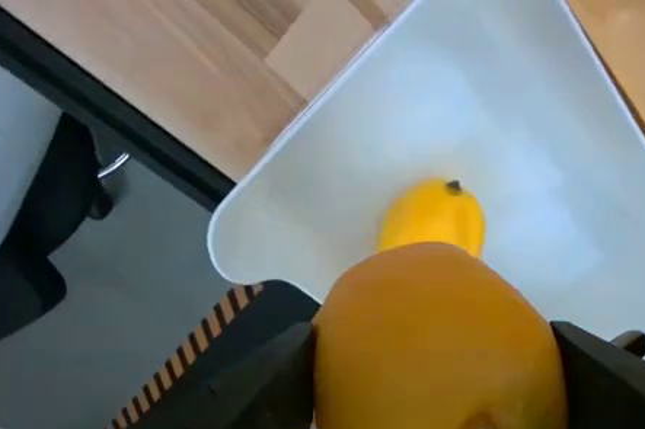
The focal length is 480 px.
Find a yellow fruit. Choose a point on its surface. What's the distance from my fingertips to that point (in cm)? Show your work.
Where the fingertips would meet: at (434, 345), depth ≈ 10.9 cm
Yellow fruit: at (436, 213), depth ≈ 20.6 cm
Forward = object depth - fingertip depth = 20.6 - 10.9 = 9.7 cm
Right of the fingertips ≈ 1.0 cm
Down from the fingertips ≈ -4.1 cm
Distance = √(forward² + right² + down²) = √(9.7² + 1.0² + (-4.1)²) = 10.6 cm
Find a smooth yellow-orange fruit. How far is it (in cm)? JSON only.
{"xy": [443, 400], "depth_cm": 8.2}
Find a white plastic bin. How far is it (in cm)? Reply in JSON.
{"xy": [475, 101], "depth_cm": 21.7}
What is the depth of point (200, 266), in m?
1.166
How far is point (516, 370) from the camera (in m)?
0.086
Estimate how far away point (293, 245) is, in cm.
22.1
